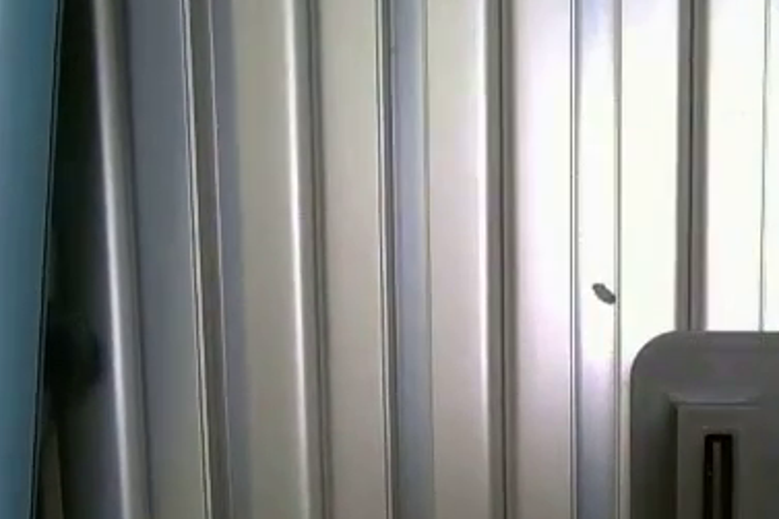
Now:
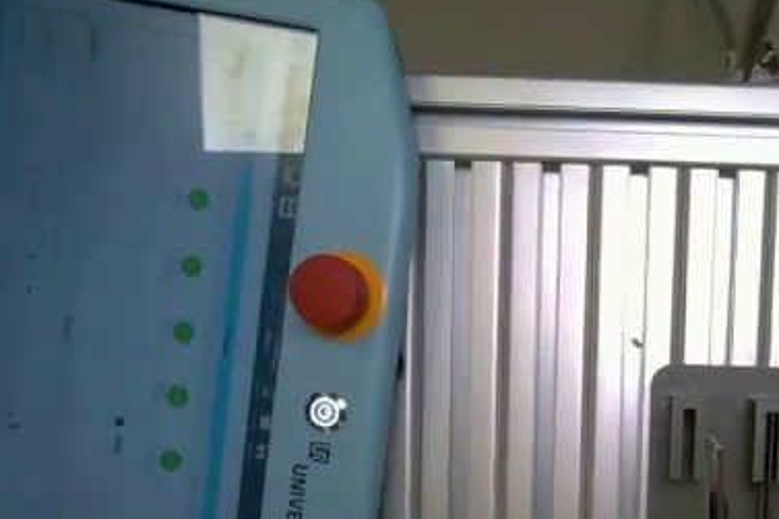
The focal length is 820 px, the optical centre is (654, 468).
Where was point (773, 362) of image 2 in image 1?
out of view
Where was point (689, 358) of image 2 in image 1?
[715, 316]
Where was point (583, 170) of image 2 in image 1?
out of view
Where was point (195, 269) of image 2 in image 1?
out of view
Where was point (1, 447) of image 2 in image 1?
out of view
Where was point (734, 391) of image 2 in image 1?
out of view
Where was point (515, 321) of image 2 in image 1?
[338, 248]
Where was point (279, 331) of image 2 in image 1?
out of view
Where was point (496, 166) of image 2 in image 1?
out of view
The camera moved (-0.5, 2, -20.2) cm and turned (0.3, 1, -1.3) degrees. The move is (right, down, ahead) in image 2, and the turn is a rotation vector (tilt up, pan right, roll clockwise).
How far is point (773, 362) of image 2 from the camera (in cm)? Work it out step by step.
Same point in image 1: out of view, so can't triangulate
Depth by eye ≈ 37.5 cm
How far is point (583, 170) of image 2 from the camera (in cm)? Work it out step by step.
Same point in image 1: out of view, so can't triangulate
Depth by eye ≈ 36.7 cm
